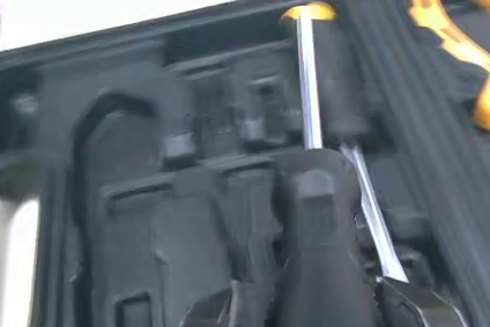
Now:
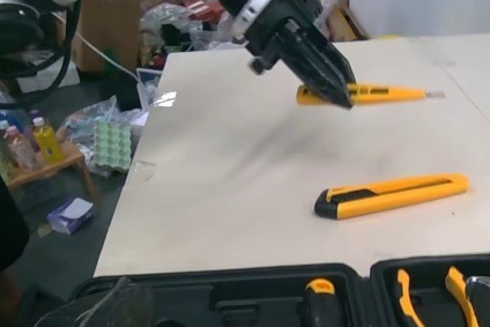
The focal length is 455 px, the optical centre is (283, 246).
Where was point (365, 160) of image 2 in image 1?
out of view
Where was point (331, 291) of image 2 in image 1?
[327, 17]
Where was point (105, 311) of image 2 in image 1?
on the gripper
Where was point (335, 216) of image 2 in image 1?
out of view
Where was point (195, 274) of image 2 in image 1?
[134, 24]
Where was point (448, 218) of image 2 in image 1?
out of view
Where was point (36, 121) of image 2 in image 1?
out of view
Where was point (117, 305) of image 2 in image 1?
on the gripper
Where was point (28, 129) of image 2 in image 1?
out of view
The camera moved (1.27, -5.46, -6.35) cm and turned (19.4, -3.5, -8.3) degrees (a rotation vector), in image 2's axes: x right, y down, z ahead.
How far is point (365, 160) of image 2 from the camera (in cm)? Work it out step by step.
Match in image 1: out of view, so can't triangulate
Depth ≈ 44.5 cm
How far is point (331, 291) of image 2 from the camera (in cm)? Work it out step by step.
Match in image 1: (327, 17)
Lens distortion: small
Corrected for the turn = (327, 17) rotated by (-19.4, 3.5, 8.3) degrees = (369, 196)
Disparity in y = 196 − 291 = -95 px
Pixels from centre = 196 − 246 = -50 px
Depth = (focal length × move down − pixels from centre × move ahead) / disparity = (455 × (-5.46) − (-50) × (-6.35)) / (-95) = (-2484.3 − 317.5) / (-95) = -2801.8 / (-95) = 29.5 cm
